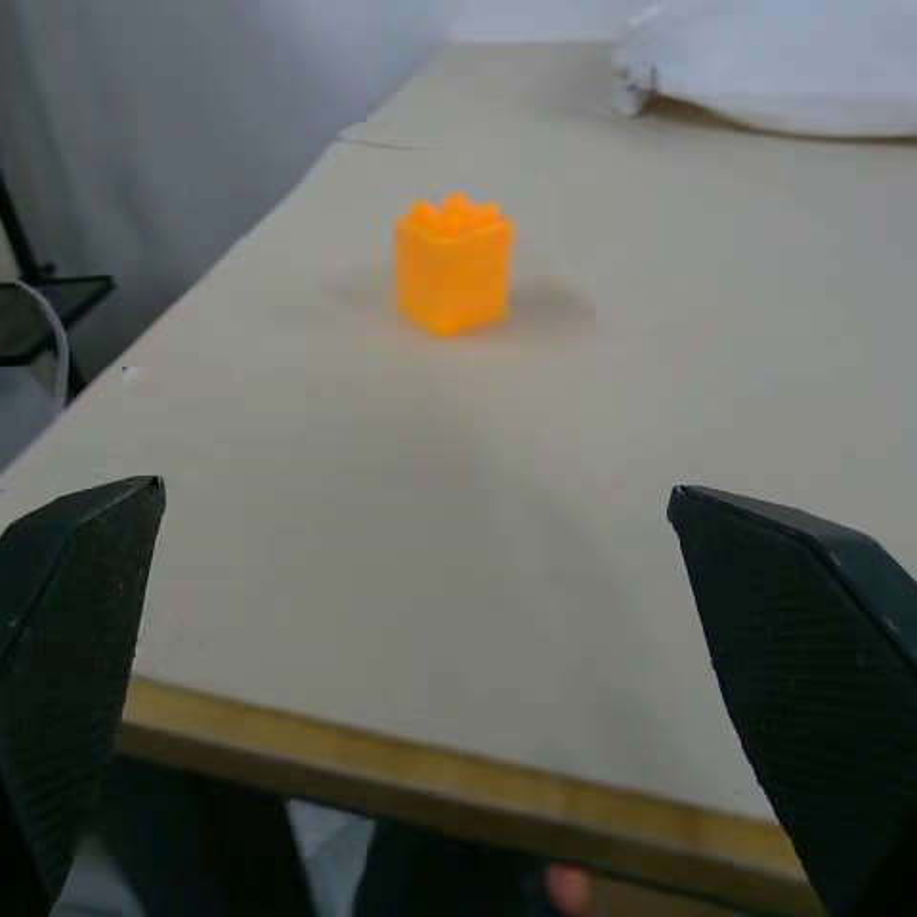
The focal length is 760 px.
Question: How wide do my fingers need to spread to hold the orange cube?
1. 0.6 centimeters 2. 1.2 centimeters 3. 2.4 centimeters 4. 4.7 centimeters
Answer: 4

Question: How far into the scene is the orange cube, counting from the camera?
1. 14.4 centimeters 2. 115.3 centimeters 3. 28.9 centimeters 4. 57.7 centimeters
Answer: 3

